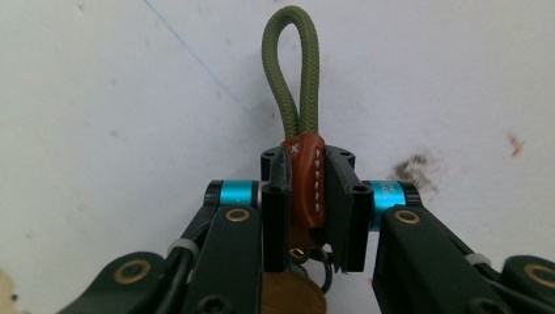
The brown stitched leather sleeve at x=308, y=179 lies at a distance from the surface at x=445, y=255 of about 4.8 centimeters.
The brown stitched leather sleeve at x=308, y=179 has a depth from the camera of 9.8 centimeters.
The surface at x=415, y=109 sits 15.2 centimeters from the camera.
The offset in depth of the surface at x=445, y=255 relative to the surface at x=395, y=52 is -10.3 centimeters.
